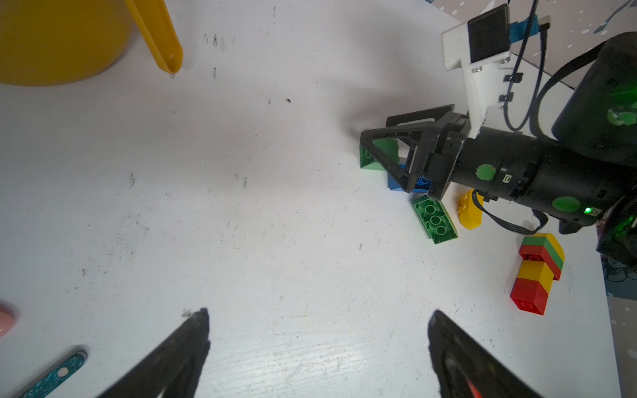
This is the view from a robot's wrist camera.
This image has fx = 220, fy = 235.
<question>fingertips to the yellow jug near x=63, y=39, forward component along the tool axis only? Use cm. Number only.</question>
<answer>12.2</answer>
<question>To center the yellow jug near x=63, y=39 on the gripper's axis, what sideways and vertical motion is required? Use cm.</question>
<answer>left 17.6 and up 10.8</answer>
